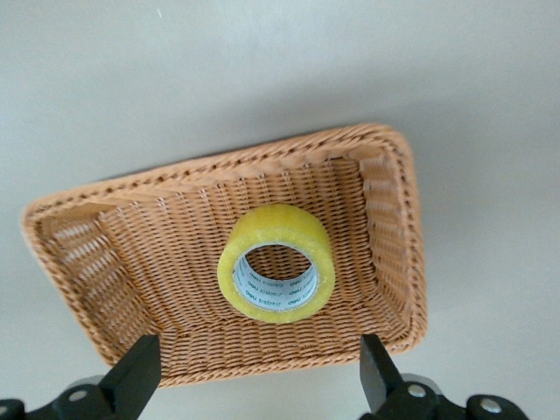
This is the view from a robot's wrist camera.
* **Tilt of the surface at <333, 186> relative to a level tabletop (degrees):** 1°
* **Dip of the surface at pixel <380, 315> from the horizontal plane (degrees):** 70°
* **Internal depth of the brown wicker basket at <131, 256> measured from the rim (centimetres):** 6 centimetres
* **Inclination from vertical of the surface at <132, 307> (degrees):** 23°
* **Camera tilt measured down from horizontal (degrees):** 65°
